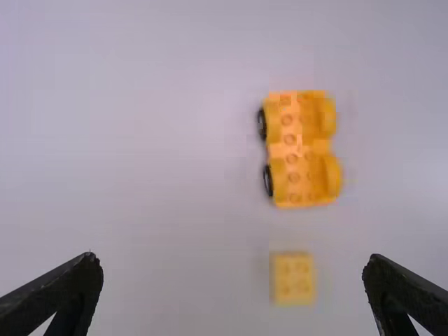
**Required end-effector translation to the studded yellow block? Reply in plain English.**
Go 52 millimeters to the right, 106 millimeters down and 92 millimeters forward.

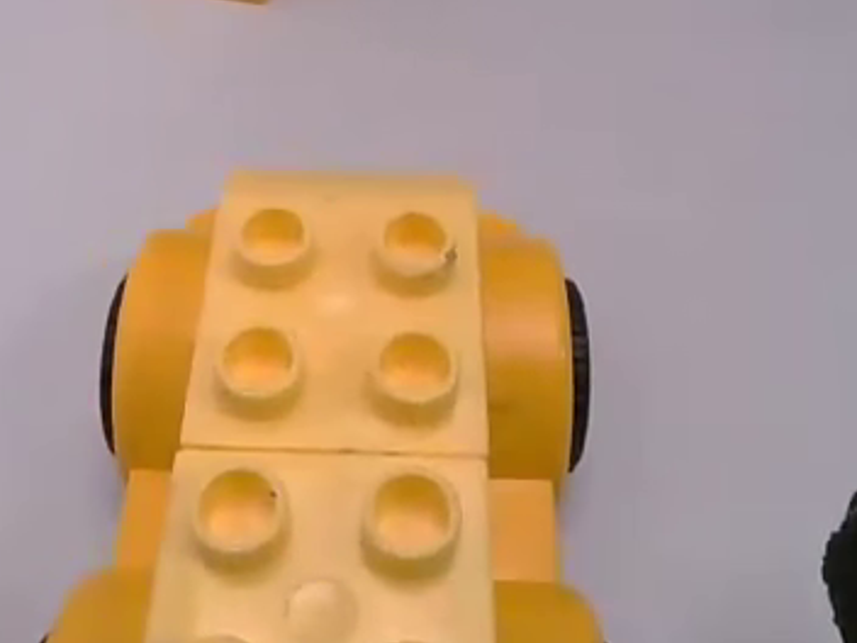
**Required end-effector translation to the car at (322, 337)? Reply in plain English.**
Go 5 millimeters to the left, 14 millimeters up and 17 millimeters forward.

